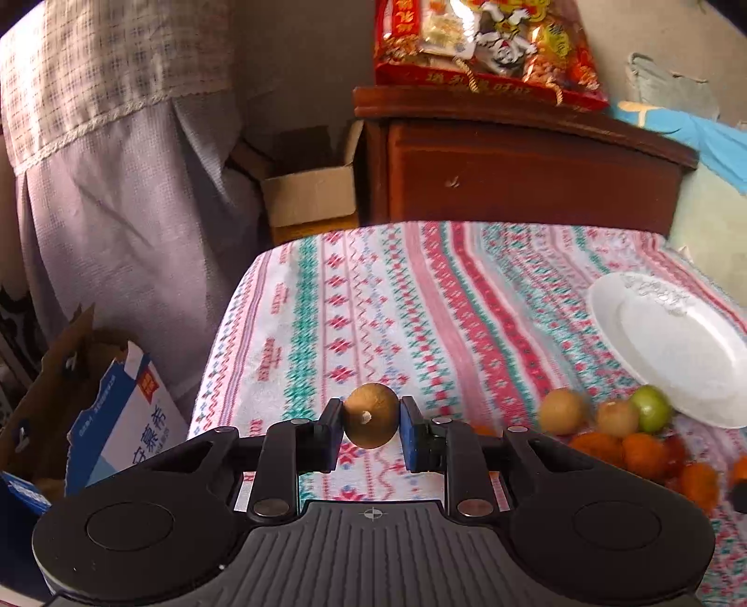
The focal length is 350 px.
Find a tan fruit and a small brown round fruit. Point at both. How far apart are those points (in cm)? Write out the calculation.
Tan fruit: pixel (616, 418), depth ≈ 15.7 cm
Small brown round fruit: pixel (372, 405), depth ≈ 14.3 cm
Difference across the image ≈ 13.8 cm
Depth difference = 15.7 - 14.3 = 1.4 cm
Straight-line distance = sqrt(difference across the image^2 + depth difference^2) = sqrt(13.8^2 + 1.4^2) = 13.9 cm
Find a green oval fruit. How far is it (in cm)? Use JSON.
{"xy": [652, 403], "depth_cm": 15.4}
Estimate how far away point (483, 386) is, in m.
0.207
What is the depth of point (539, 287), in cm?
28.9
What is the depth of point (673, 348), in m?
0.216
